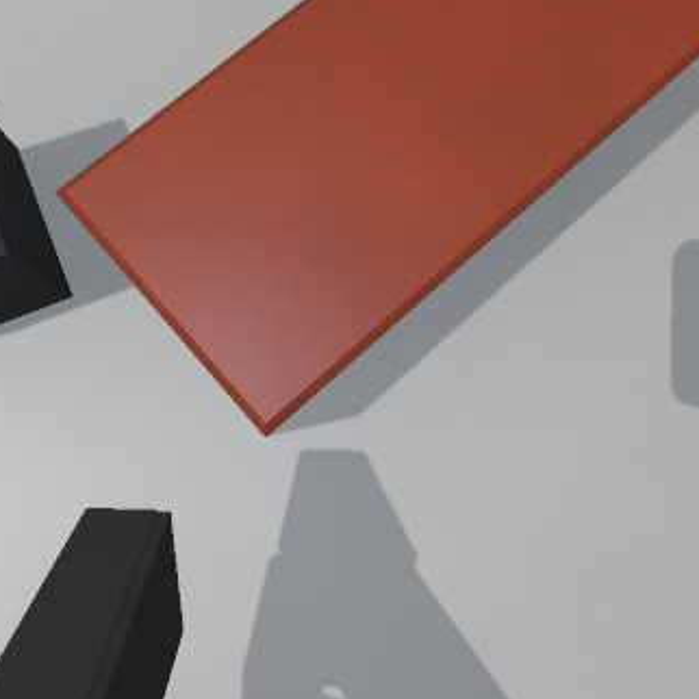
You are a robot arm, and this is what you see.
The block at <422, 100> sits 6 inches from the camera.
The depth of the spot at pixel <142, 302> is 8 inches.
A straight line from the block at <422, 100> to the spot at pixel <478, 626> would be 4 inches long.
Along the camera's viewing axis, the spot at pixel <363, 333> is 6 inches out.
